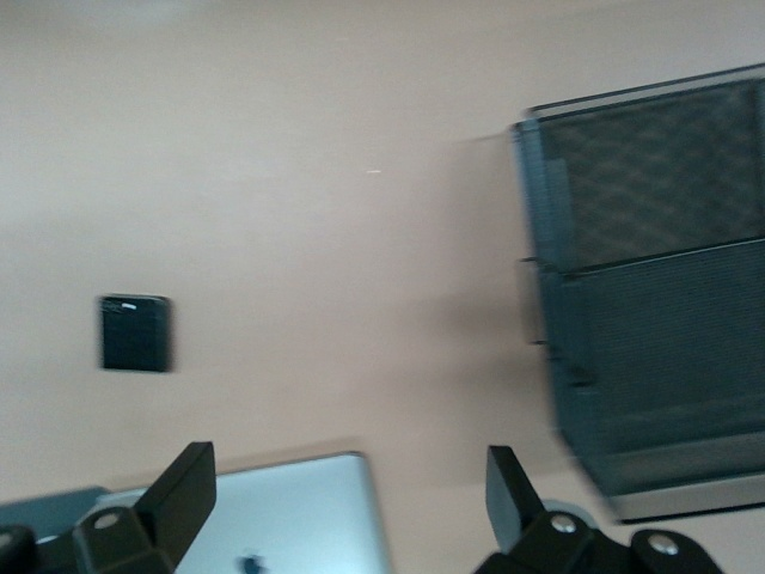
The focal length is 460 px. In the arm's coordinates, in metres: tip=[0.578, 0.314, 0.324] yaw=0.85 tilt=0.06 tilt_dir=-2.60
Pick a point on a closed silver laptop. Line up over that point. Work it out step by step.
Closed silver laptop: pixel (264, 514)
Spot straight below the gripper: (391, 315)
Offset right in the picture ≈ -0.145 m
Offset up in the picture ≈ -0.229 m
Picture right, in the arm's axes = (cos(yaw), sin(yaw)) = (cos(0.85), sin(0.85)) = (0.660, 0.751)
Picture up, in the arm's axes = (-sin(yaw), cos(yaw)) = (-0.751, 0.660)
Move = offset right × picture right + offset up × picture up = -0.145 × (0.660, 0.751) + (-0.229) × (-0.751, 0.660) = (0.076, -0.260) m
Goal = tip + move = (0.578, 0.314) + (0.076, -0.260) = (0.654, 0.054) m
Length of the move = √(0.076² + (-0.260)²) = 0.271 m
Lined up to begin with (within 0.02 m)? 0.271 ≥ 0.02, so no
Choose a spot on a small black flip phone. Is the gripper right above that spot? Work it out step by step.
Small black flip phone: pixel (134, 333)
Spot straight below the gripper: (391, 315)
Offset right in the picture ≈ -0.277 m
Offset up in the picture ≈ -0.018 m
Picture right, in the arm's axes = (cos(yaw), sin(yaw)) = (cos(0.85), sin(0.85)) = (0.660, 0.751)
Picture up, in the arm's axes = (-sin(yaw), cos(yaw)) = (-0.751, 0.660)
Move = offset right × picture right + offset up × picture up = -0.277 × (0.660, 0.751) + (-0.018) × (-0.751, 0.660) = (-0.169, -0.220) m
Goal = tip + move = (0.578, 0.314) + (-0.169, -0.220) = (0.409, 0.094) m
Length of the move = √((-0.169)² + (-0.220)²) = 0.277 m
Lined up (within 0.02 m)? 0.277 ≥ 0.02, so no
